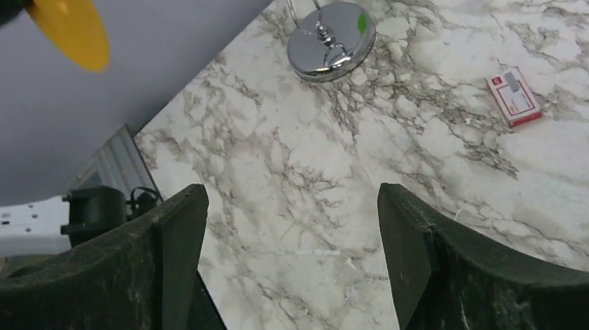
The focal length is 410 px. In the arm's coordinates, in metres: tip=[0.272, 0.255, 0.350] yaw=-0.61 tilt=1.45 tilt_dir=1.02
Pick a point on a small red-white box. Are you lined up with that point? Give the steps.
Small red-white box: at (516, 100)
Spot straight below the gripper: (445, 314)
Offset right in the image: about 0.122 m
Offset up in the image: about 0.216 m
Image right, in the arm's axes = (cos(yaw), sin(yaw)) = (cos(-0.61), sin(-0.61)) = (0.820, -0.573)
Image up, in the arm's axes = (-sin(yaw), cos(yaw)) = (0.573, 0.820)
Move = offset right * image right + offset up * image up = 0.122 * (0.820, -0.573) + 0.216 * (0.573, 0.820) = (0.224, 0.107) m
New position = tip + move = (0.272, 0.255) + (0.224, 0.107) = (0.496, 0.362) m
Length of the move = sqrt(0.224^2 + 0.107^2) = 0.248 m
Lined up (within 0.02 m)? 0.248 >= 0.02, so no
